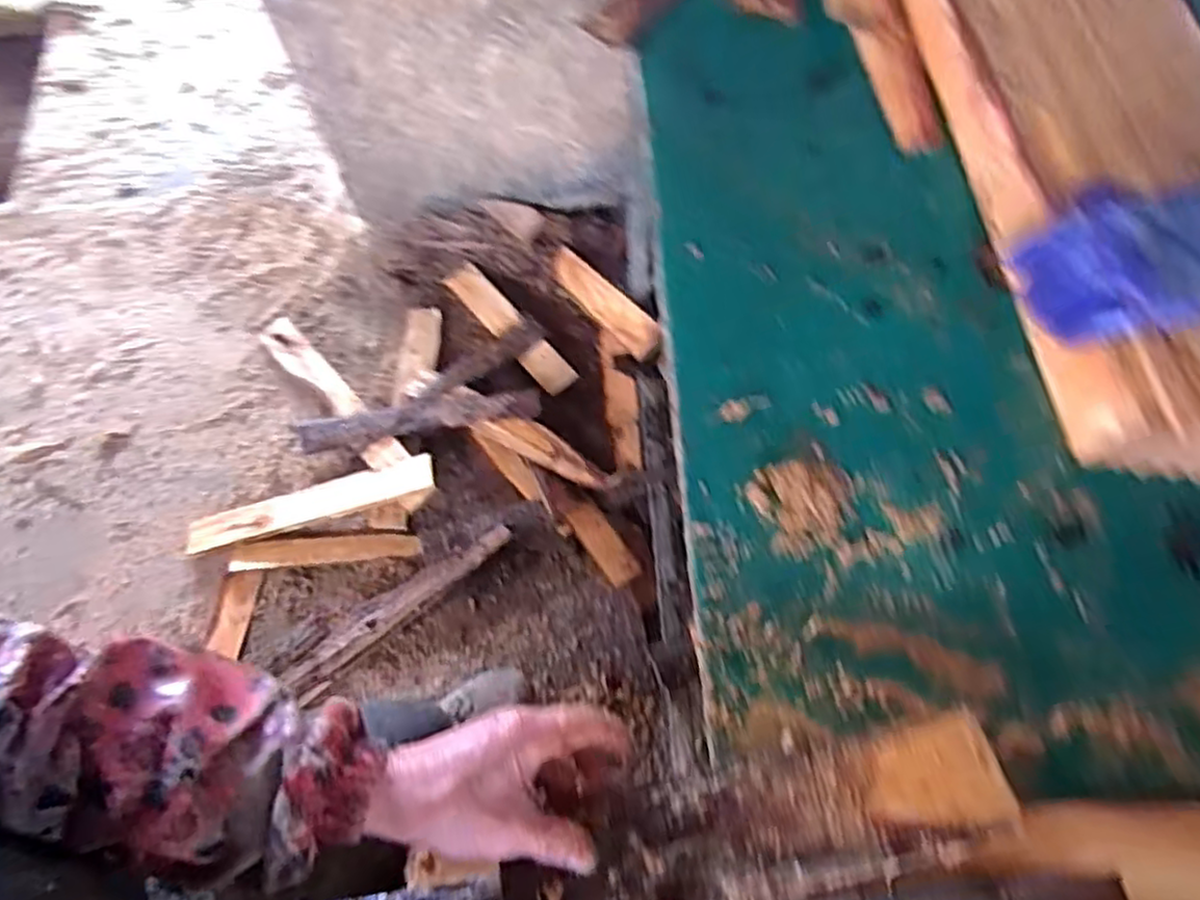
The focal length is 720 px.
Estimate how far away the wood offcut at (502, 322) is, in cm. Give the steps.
Endpoints: (454, 271), (567, 387)
Physical span ~ 35.6 cm
Apparent span = sqrt((567 - 454)**2 + (387 - 271)**2) = 162 px
Depth = focal length * physical span / apparent span = 720 * 35.6 / 162 = 158.2 cm
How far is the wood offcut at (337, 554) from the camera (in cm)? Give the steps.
Endpoints: (230, 557), (421, 544)
Physical span ~ 37.7 cm
Apparent span = sqrt((421 - 230)**2 + (557 - 544)**2) = 191 px
Depth = focal length * physical span / apparent span = 720 * 37.7 / 191 = 142.1 cm
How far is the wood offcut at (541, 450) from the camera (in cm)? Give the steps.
Endpoints: (478, 422), (606, 485)
Physical span ~ 27.9 cm
Apparent span = sqrt((606 - 478)**2 + (485 - 422)**2) = 143 px
Depth = focal length * physical span / apparent span = 720 * 27.9 / 143 = 140.5 cm
